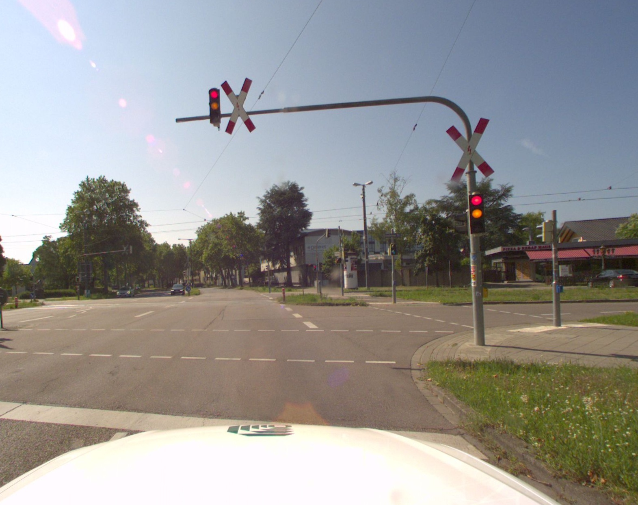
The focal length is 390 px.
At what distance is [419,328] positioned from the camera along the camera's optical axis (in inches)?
458

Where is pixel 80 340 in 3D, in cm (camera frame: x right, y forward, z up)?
(-631, 945, -227)

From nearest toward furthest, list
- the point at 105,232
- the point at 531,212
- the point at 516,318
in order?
1. the point at 516,318
2. the point at 105,232
3. the point at 531,212

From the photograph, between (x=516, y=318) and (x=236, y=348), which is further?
(x=516, y=318)

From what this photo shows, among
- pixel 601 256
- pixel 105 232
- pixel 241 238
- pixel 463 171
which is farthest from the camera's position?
pixel 241 238

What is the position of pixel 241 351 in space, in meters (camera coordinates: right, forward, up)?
(-1.61, 7.94, -2.04)

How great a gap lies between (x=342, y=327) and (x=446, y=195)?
6573cm

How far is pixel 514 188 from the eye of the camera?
73.5 metres

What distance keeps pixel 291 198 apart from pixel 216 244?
16259 mm

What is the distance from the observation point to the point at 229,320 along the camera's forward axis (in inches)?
551

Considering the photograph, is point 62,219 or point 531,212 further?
point 531,212

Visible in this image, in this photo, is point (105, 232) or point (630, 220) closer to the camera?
point (630, 220)

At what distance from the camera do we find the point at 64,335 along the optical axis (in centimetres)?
1038

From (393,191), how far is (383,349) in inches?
1672

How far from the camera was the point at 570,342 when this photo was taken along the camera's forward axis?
9208mm

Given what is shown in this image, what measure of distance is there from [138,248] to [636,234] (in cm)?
5891

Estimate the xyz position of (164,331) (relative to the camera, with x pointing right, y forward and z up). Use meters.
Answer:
(-4.58, 11.00, -2.32)

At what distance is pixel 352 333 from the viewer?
10577mm

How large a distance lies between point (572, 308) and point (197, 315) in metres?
14.5

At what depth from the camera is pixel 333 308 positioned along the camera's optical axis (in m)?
18.3

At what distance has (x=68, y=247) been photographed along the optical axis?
172ft

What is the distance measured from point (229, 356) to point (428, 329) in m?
6.11

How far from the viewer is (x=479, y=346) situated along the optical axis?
28.3 ft
